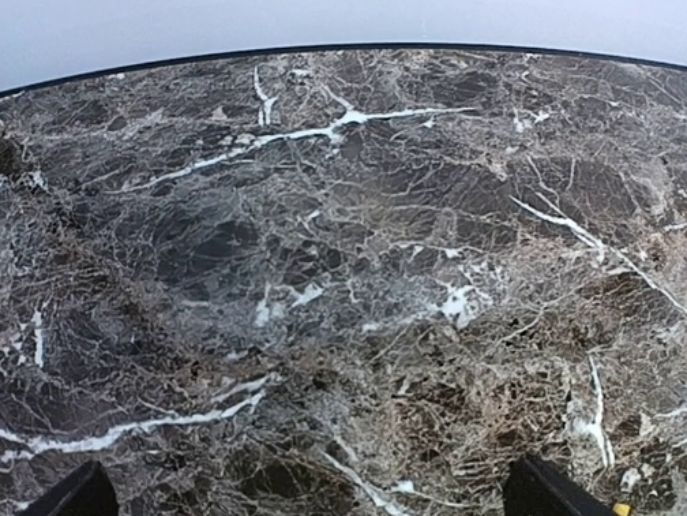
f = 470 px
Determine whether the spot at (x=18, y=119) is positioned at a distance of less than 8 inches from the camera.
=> no
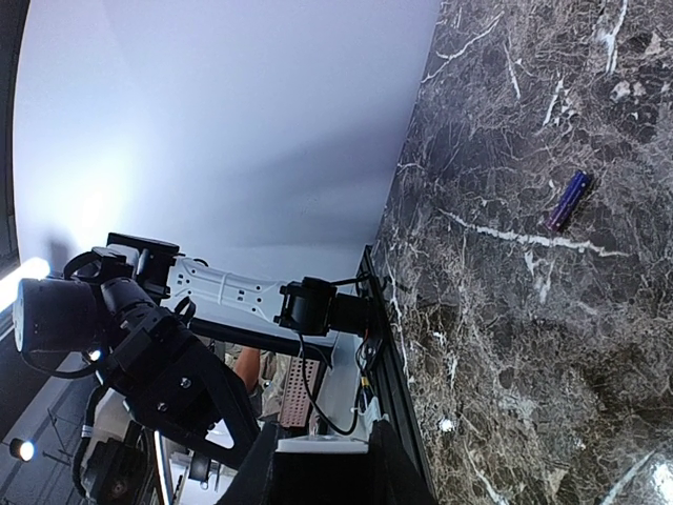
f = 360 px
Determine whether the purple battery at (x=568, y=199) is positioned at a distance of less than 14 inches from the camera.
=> yes
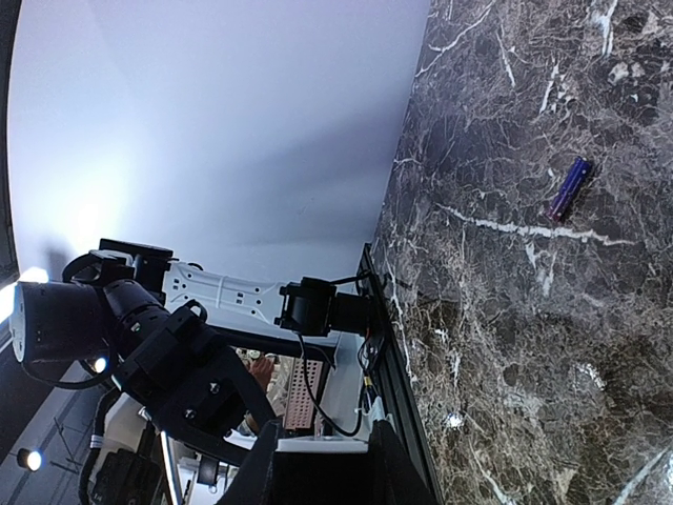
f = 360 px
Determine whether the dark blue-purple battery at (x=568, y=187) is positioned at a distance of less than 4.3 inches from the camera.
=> no
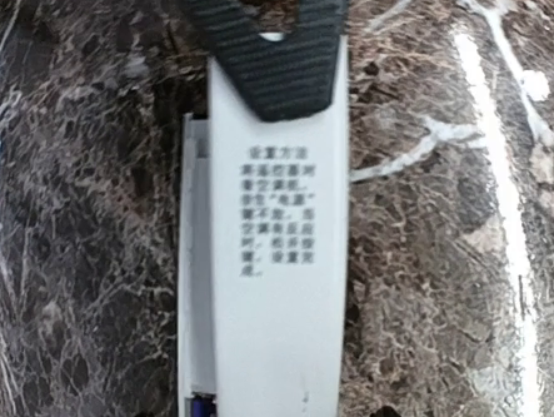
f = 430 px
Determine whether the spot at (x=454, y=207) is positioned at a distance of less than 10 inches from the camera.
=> yes
